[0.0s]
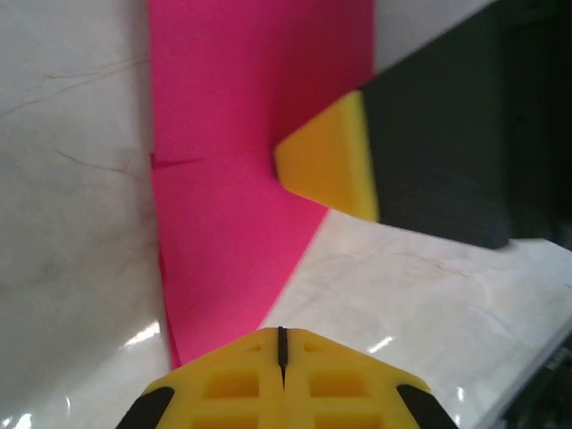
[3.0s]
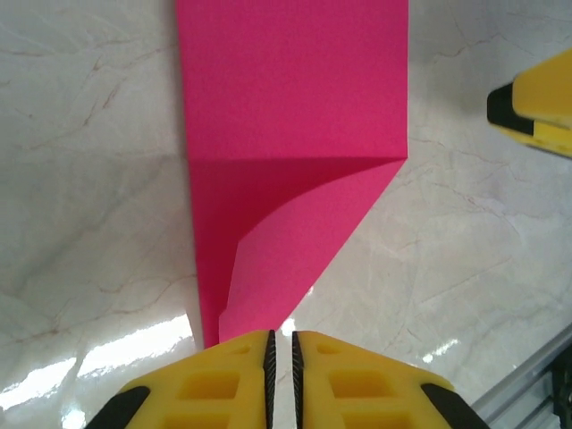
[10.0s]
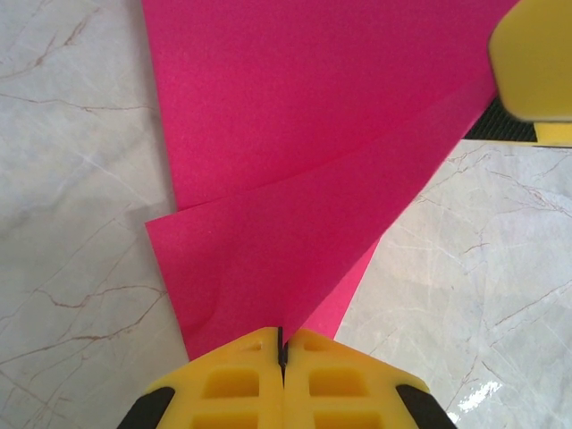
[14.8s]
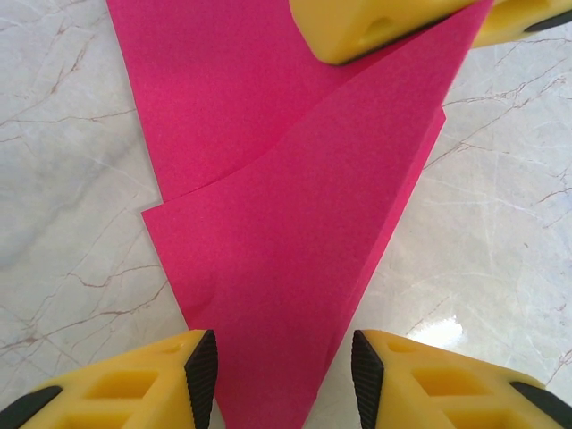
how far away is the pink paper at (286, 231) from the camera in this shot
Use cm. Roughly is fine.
9

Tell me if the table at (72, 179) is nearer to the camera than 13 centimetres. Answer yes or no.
Yes

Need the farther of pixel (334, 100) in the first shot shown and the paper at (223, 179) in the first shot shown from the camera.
pixel (334, 100) in the first shot shown

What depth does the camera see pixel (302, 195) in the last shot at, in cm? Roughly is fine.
9

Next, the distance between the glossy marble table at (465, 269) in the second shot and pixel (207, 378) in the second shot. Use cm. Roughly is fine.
21

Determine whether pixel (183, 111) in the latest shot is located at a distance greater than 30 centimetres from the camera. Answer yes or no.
No

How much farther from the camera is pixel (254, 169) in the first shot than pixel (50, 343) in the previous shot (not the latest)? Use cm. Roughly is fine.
4

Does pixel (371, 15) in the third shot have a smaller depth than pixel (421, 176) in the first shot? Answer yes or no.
No

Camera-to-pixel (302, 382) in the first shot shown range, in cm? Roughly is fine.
6

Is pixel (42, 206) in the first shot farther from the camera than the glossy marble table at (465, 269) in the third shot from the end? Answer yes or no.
No

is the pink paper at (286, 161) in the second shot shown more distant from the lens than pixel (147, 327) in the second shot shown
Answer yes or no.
Yes

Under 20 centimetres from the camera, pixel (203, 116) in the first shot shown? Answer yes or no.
Yes

